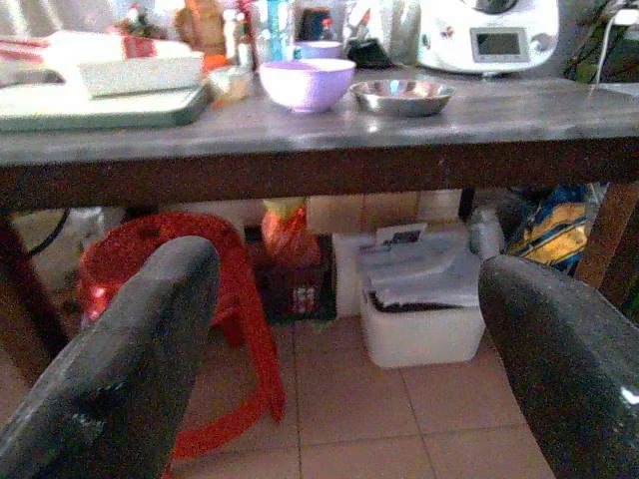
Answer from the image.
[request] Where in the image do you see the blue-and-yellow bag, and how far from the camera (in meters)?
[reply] x=549, y=224, 0.935 m
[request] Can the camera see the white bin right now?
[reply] yes
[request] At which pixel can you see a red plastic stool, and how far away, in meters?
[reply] x=258, y=339, 0.804 m
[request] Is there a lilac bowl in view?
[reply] yes
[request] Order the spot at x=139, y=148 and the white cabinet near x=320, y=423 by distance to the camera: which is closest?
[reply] I can't see the white cabinet here.
